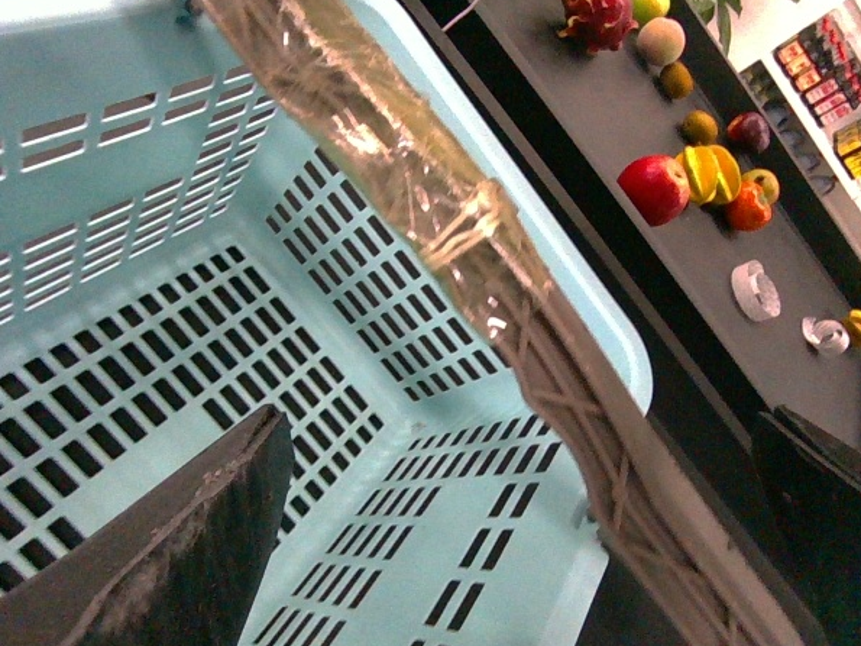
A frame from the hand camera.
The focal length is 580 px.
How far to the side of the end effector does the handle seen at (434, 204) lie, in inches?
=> left 0.6 inches
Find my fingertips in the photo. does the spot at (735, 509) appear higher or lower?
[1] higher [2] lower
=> 2
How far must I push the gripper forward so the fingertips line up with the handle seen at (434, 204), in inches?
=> 0.4 inches
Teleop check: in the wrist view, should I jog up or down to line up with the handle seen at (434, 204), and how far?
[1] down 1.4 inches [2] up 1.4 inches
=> 2
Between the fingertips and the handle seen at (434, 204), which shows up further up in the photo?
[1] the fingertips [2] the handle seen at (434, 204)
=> 2
